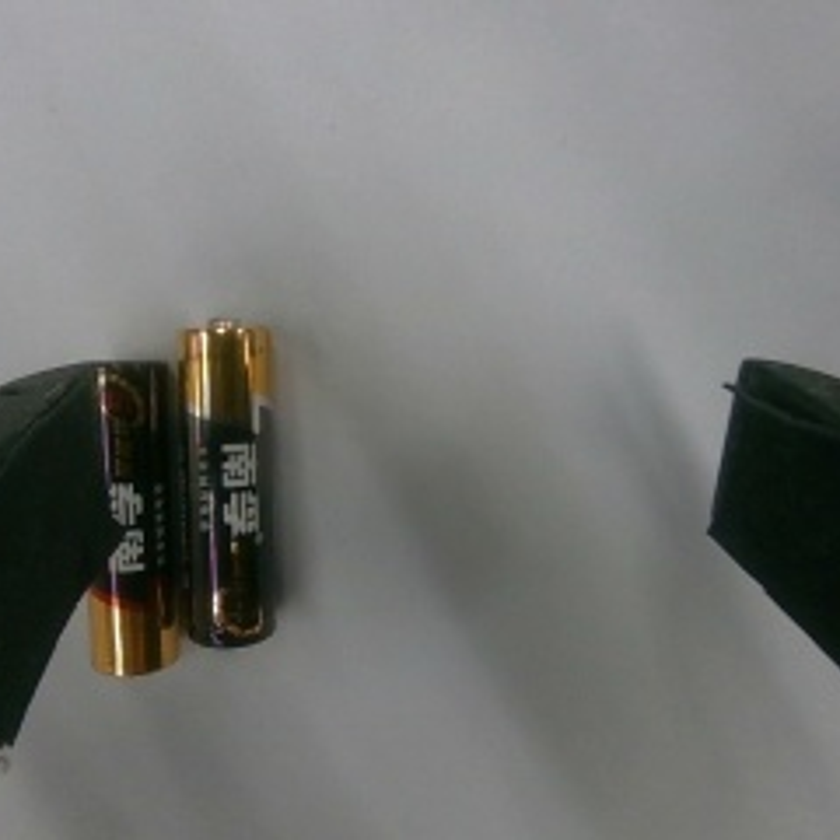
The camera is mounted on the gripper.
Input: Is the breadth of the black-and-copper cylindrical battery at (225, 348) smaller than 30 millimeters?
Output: Yes
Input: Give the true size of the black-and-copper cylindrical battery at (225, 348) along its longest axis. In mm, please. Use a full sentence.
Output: Taking its longest dimension, the black-and-copper cylindrical battery at (225, 348) measures about 50 millimeters.
